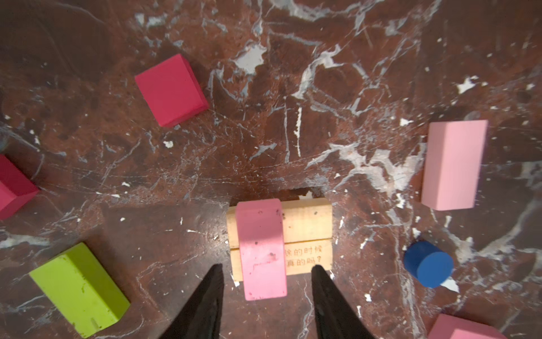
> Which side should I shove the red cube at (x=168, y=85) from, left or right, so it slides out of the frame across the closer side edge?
right
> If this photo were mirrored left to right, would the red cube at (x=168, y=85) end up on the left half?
no
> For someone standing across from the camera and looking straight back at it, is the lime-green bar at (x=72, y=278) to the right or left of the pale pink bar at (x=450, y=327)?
right
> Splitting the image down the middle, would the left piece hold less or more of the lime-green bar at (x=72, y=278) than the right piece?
more
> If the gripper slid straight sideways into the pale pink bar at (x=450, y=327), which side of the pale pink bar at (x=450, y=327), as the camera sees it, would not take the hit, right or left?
right
